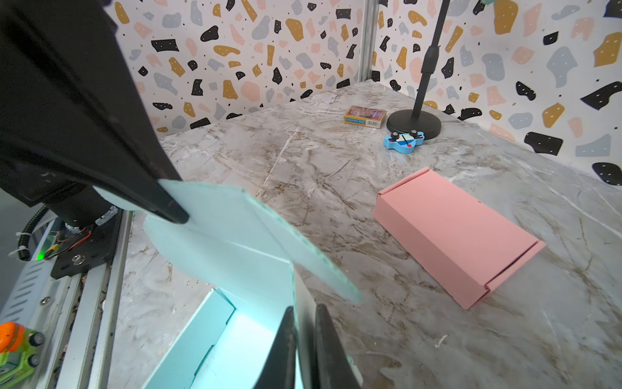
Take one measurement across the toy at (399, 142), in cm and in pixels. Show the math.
True size ≈ 7.9 cm
Edges: (383, 142), (422, 142)
Apparent size = 422 - 383 = 39 px
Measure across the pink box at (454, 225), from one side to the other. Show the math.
True size ≈ 11.0 cm
Edges: (418, 262), (480, 201)
Apparent size = sqrt((480 - 418)^2 + (262 - 201)^2) = 87 px
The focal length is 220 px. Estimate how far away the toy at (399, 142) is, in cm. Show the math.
Distance from the camera = focal length * true size / apparent size = 220 * 7.9 / 39 = 44.6 cm
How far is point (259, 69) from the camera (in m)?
0.646
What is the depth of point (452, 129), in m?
0.489
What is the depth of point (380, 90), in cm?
67.2
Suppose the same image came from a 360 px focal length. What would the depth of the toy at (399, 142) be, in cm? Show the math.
Distance from the camera = focal length * true size / apparent size = 360 * 7.9 / 39 = 72.9 cm
